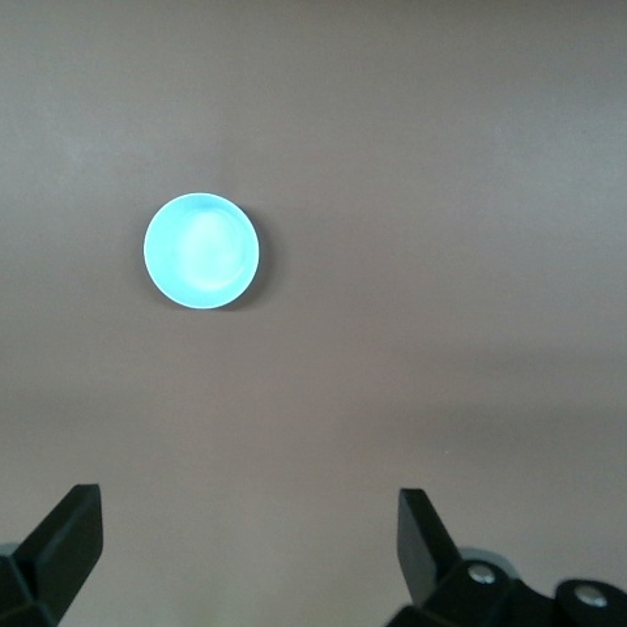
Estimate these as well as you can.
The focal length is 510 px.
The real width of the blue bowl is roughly 12.2cm.
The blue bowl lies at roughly 56.4cm from the camera.
